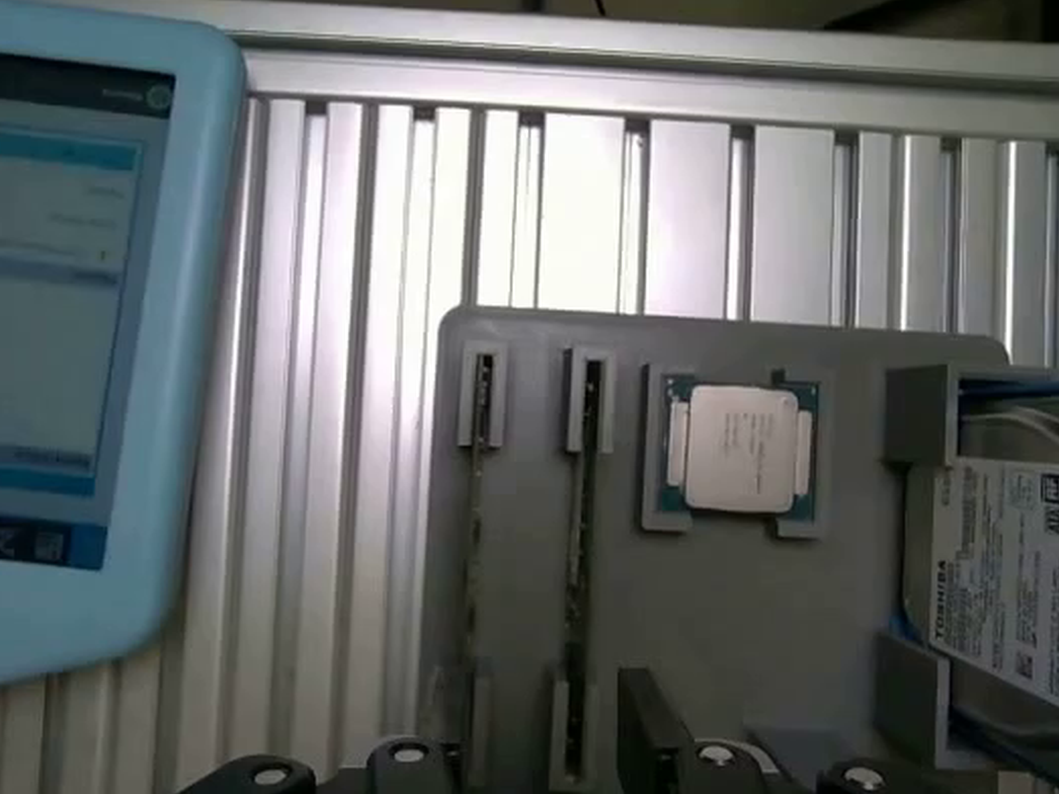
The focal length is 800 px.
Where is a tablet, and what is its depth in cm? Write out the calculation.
Pixel: (35, 152)
Endpoints: (40, 5), (40, 673)
Size in the image = 673 - 5 = 668 px
Physical size ≈ 21.6 cm
Distance = focal length × physical size / size in the image = 800 × 21.6 / 668 = 25.9 cm
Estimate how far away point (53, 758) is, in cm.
28.4
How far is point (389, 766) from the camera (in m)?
0.10
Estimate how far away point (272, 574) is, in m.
0.29
